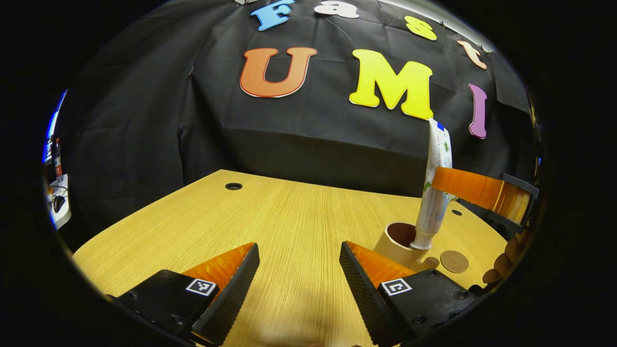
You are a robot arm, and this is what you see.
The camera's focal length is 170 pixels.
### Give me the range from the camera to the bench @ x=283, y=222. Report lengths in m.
0.312

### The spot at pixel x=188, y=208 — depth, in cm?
29.3

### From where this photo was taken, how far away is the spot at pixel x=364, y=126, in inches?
20.2

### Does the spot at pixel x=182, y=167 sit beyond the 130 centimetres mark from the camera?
nope

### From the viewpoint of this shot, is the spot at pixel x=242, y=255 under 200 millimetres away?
yep

